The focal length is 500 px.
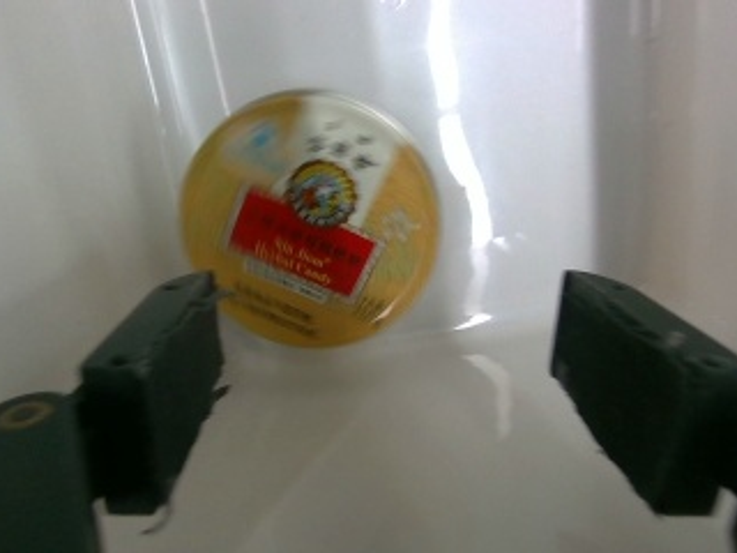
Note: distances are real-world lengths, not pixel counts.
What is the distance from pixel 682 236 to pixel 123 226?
7.29 inches

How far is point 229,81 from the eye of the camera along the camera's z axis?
5.86 inches

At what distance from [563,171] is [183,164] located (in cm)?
12.1

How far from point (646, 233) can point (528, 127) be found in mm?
55

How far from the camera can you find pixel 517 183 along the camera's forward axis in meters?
0.163

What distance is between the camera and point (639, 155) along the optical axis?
163 millimetres

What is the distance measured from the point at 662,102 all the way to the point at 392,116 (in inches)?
3.33

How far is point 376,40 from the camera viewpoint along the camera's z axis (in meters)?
0.149

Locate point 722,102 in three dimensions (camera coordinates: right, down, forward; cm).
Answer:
(11.0, -5.5, 16.1)

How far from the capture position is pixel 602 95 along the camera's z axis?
158mm

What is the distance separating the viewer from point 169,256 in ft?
0.534

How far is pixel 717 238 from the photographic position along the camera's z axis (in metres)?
0.172

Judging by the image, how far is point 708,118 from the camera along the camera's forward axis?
162mm

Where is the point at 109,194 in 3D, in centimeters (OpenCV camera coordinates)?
(-8.2, -2.6, 15.5)

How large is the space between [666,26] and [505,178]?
0.064 meters

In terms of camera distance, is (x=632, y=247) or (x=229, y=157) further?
(x=632, y=247)

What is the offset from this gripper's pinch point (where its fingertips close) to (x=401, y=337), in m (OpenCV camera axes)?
(0.008, 0.015, 0.063)

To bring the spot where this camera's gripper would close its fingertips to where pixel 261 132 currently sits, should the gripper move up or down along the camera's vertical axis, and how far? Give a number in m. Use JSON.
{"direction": "up", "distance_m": 0.047}

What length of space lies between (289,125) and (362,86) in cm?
2.9

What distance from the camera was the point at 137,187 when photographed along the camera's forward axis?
155 mm

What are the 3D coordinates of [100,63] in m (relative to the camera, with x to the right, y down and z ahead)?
(-0.080, -0.063, 0.144)

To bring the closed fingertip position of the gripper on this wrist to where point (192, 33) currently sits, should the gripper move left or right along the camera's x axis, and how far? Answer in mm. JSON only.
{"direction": "left", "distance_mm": 56}

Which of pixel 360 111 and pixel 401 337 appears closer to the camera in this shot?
pixel 360 111

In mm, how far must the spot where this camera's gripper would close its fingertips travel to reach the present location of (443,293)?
63

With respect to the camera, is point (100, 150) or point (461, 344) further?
point (461, 344)
